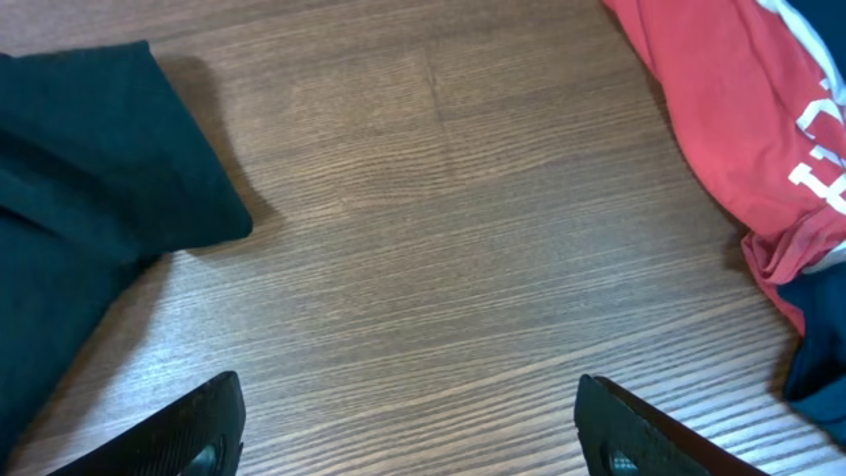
the dark cloth seen at [814, 385] lateral offset from the jaws: Right by 23.9cm
jaw tips to the dark cloth seen at [814, 385] forward along the tool axis: 12.8cm
